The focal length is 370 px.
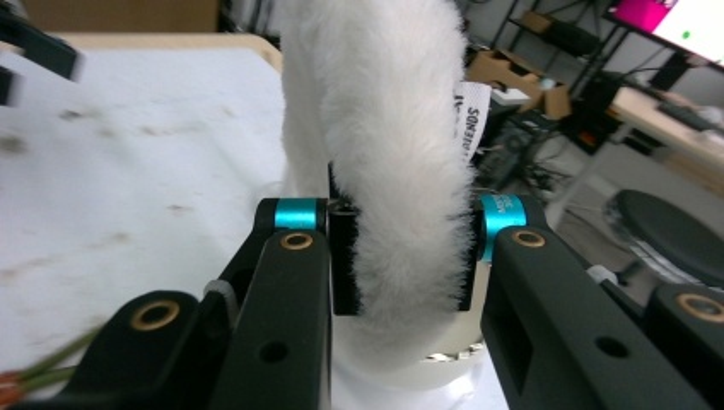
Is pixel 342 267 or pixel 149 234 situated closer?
pixel 342 267

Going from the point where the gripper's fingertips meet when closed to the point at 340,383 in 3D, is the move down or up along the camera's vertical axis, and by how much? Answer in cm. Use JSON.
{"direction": "down", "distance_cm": 11.6}

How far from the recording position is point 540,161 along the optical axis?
2.017 m

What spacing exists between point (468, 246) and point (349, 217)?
1.22 inches

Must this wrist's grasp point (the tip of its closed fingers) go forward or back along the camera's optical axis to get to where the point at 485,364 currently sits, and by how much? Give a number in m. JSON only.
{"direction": "forward", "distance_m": 0.200}

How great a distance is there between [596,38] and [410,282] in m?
3.244

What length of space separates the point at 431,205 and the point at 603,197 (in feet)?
7.827

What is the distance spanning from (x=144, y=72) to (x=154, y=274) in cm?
32.1

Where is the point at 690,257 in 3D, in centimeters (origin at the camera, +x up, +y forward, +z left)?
(-11.6, 81.4, -72.7)

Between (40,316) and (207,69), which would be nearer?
(40,316)

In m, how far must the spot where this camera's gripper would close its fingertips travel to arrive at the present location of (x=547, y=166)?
2.025

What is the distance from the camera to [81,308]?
0.249 m

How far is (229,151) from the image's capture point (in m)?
0.416

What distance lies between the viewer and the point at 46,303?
24.6cm

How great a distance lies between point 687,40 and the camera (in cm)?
126.4

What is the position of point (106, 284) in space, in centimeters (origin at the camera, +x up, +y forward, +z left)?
(-5.8, 26.6, 18.4)

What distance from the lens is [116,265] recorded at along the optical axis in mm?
279

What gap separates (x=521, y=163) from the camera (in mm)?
1672

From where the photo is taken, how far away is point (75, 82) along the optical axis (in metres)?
0.420

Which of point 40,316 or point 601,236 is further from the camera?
point 601,236

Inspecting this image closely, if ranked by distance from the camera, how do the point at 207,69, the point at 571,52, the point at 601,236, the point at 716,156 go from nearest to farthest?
the point at 207,69 < the point at 716,156 < the point at 601,236 < the point at 571,52

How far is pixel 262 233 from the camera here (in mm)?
89

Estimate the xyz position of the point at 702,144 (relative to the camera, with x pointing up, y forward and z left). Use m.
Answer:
(0.170, 1.043, -0.965)

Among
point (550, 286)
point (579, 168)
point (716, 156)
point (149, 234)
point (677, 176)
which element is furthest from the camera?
point (579, 168)

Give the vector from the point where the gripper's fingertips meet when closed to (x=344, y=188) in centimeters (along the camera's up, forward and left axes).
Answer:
(1.1, -1.5, 1.3)

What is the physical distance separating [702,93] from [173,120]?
7.932ft

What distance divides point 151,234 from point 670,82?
69.81 inches
